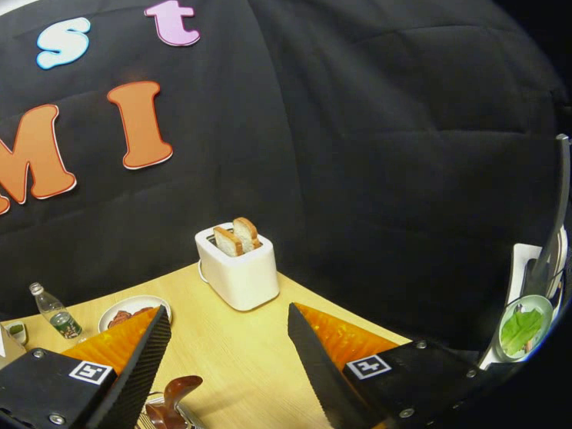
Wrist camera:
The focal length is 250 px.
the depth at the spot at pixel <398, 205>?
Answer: 70.4 cm
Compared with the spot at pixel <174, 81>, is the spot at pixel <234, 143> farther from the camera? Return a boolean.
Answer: True
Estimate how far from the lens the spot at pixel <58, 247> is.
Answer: 49.3 cm
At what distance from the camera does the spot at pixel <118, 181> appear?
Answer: 58.4 cm
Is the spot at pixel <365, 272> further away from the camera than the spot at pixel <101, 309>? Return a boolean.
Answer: True
